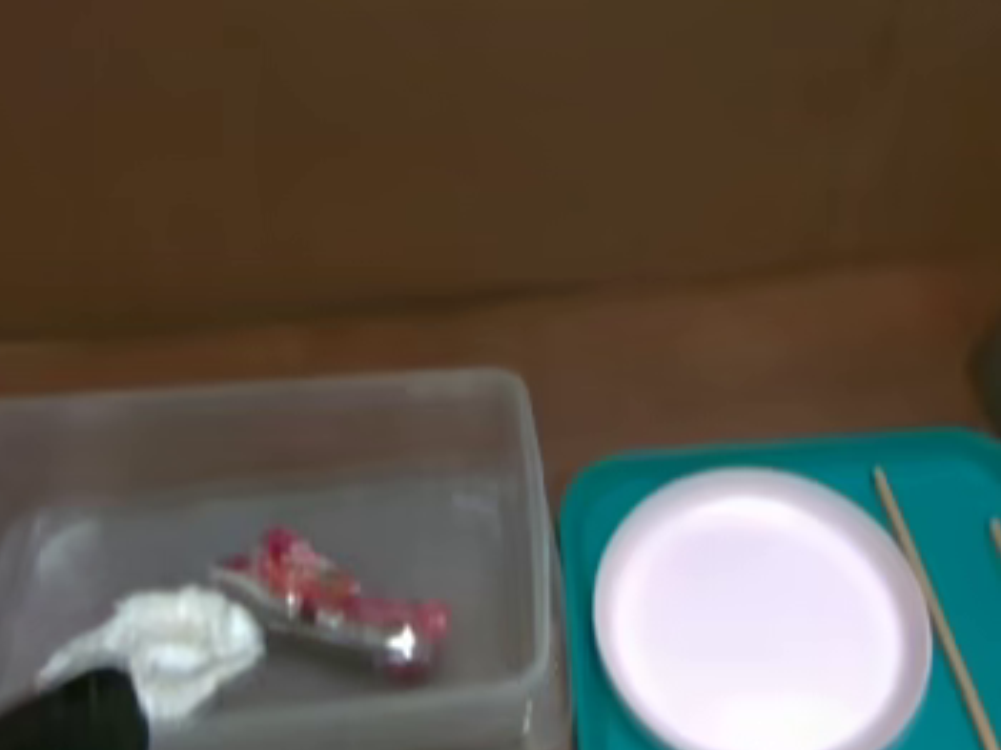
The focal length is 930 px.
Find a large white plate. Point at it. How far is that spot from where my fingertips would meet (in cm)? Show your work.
Where the fingertips would meet: at (581, 712), depth: about 9.5 cm
Large white plate: at (765, 628), depth: about 52.6 cm
Ahead = object depth - fingertip depth = 52.6 - 9.5 = 43.1 cm
Right of the fingertips: about 9.9 cm
Down from the fingertips: about 10.5 cm
Distance = sqrt(ahead^2 + right^2 + down^2) = sqrt(43.1^2 + 9.9^2 + 10.5^2) = 45.5 cm
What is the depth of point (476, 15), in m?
0.524
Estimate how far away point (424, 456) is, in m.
0.571
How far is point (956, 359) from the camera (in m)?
0.672
